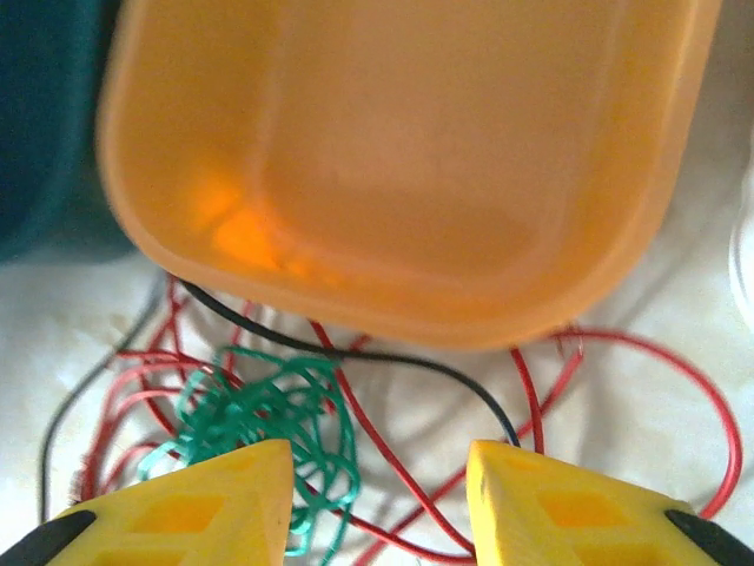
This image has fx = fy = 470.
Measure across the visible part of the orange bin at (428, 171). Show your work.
Real span ≈ 15.7 cm
Opposite edges: (105, 173), (675, 173)
Apparent span = 675 - 105 = 570 px
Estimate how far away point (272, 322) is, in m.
0.198
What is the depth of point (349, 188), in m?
0.189
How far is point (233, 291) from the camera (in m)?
0.130
